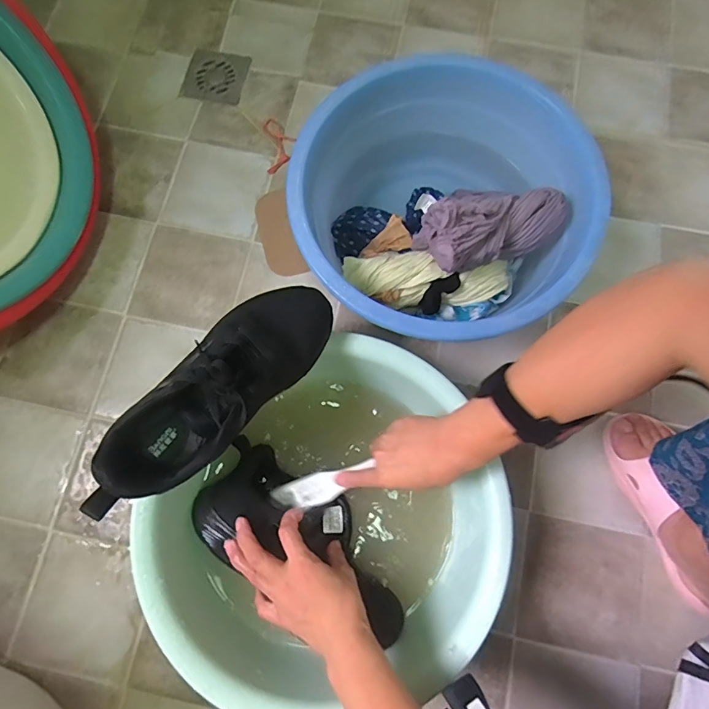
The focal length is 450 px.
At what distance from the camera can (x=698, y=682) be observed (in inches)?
10.71

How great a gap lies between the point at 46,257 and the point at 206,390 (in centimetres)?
37.2

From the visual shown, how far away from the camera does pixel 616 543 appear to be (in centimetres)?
58.6

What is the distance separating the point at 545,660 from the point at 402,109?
72.0cm

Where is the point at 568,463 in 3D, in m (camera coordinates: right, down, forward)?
(0.293, 0.149, 0.618)

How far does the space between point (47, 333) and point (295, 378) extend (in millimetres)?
439

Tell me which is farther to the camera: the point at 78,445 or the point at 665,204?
the point at 665,204

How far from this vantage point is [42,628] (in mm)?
571

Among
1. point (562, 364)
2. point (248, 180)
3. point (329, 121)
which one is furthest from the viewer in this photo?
point (248, 180)

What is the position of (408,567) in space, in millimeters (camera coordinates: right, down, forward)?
(64, 253, 535)

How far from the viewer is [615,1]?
2.639ft

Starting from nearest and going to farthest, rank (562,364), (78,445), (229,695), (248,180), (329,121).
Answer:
1. (562,364)
2. (229,695)
3. (329,121)
4. (78,445)
5. (248,180)

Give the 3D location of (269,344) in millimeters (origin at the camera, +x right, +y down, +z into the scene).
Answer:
(-84, -10, 448)

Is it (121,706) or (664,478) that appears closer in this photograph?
(664,478)

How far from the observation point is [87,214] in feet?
2.05

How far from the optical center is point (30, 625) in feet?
1.88

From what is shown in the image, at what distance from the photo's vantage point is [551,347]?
331 millimetres

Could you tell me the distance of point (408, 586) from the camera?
532 mm

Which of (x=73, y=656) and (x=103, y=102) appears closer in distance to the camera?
(x=73, y=656)

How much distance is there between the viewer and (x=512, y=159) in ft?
2.05

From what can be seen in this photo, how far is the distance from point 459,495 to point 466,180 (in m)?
0.45

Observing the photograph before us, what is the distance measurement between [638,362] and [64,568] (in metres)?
0.69

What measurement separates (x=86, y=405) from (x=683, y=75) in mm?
1085
